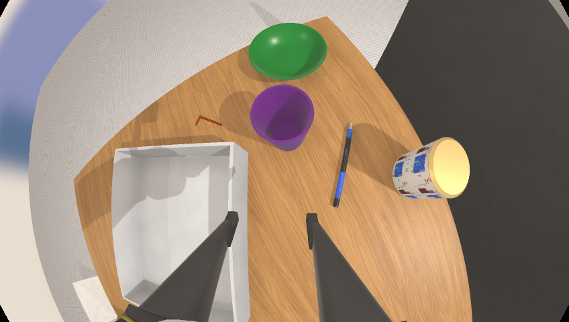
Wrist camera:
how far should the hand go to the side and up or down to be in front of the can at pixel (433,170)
17.2 cm to the right, 0.7 cm up.
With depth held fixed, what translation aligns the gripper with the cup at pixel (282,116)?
0.3 cm to the right, 3.2 cm up.
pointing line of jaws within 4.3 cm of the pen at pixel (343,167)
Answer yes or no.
No.
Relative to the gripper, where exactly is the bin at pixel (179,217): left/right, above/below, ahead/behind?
17.6 cm to the left, 12.3 cm down, 13.2 cm forward.
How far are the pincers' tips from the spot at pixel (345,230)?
Approximately 19.3 cm.
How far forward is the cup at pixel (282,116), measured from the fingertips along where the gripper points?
Approximately 19.3 cm.
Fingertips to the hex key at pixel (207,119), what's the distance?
Approximately 25.7 cm.
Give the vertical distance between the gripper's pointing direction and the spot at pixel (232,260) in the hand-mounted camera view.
11.4 cm down.
